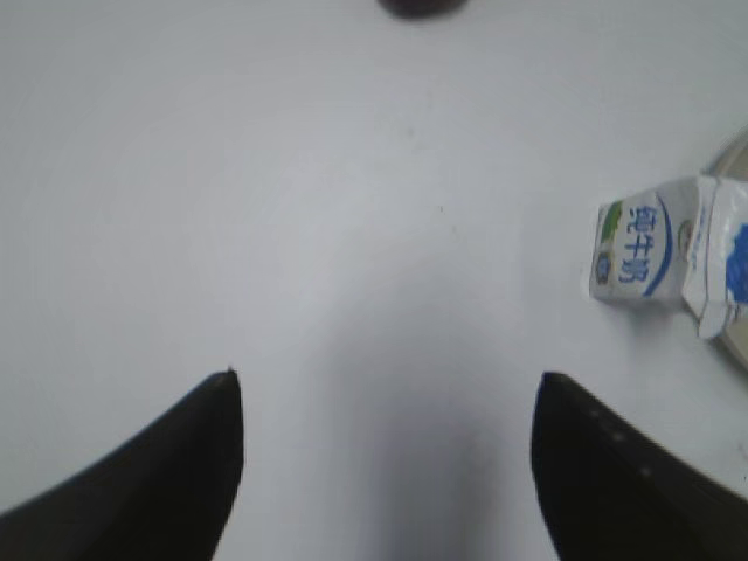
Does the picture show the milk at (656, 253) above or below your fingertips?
above
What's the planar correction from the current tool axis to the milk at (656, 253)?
147 mm to the right; 31 mm down
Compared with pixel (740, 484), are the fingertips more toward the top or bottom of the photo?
top
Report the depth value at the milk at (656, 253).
311 mm
